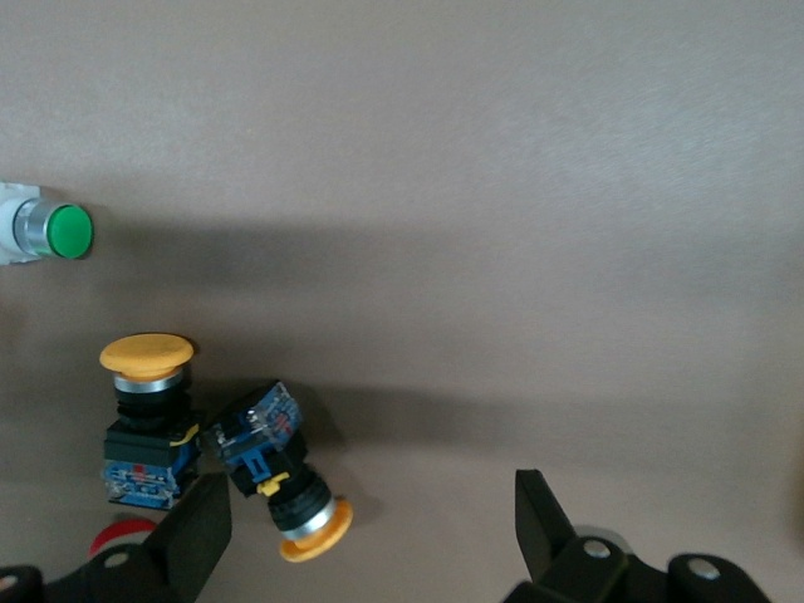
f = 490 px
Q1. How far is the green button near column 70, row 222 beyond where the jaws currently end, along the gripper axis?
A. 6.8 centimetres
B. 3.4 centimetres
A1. A.

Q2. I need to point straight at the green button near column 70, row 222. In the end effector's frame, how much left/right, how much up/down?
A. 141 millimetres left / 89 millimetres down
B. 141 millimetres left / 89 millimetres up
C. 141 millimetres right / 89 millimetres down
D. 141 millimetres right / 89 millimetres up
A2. B.

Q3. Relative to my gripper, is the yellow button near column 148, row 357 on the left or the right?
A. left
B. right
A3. A.

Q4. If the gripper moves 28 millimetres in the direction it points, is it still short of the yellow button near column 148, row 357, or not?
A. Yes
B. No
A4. A.

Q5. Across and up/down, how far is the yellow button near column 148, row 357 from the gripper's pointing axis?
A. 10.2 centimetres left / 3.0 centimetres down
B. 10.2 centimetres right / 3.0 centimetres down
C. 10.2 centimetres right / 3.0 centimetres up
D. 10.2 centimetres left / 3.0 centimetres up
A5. D.

